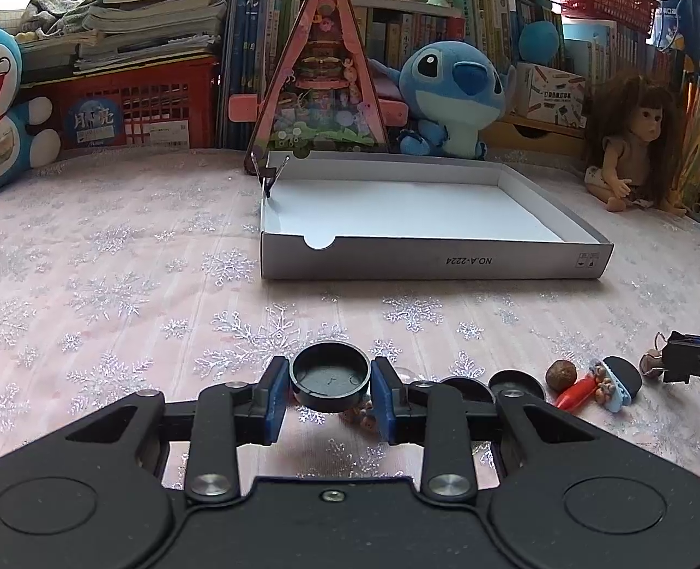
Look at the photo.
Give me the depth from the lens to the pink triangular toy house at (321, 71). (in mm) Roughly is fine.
approx. 440 millimetres
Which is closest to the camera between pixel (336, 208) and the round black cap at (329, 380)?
the round black cap at (329, 380)
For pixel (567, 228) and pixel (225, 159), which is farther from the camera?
pixel (225, 159)
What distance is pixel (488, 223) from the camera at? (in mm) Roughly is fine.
approx. 396 millimetres
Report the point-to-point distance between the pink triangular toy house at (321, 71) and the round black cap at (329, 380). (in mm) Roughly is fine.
approx. 409 millimetres
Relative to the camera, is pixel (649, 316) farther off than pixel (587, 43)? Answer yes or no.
no
